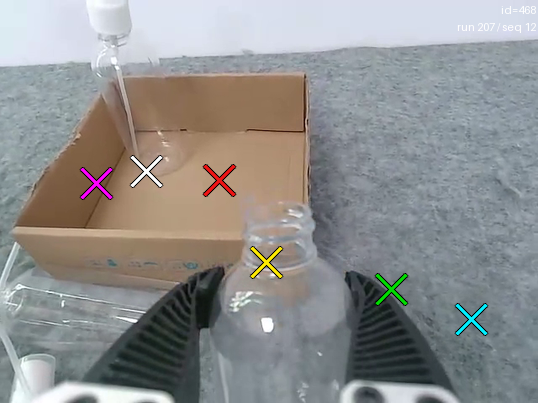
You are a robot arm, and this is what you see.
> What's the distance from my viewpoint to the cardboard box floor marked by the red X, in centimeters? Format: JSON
{"result_cm": 29}
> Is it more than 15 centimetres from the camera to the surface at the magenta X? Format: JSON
{"result": true}
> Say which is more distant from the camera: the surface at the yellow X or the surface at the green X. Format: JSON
{"result": "surface at the green X"}
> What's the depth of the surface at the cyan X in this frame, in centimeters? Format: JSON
{"result_cm": 22}
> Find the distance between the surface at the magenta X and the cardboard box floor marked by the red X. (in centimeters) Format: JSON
{"result_cm": 9}
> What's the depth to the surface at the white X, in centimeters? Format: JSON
{"result_cm": 30}
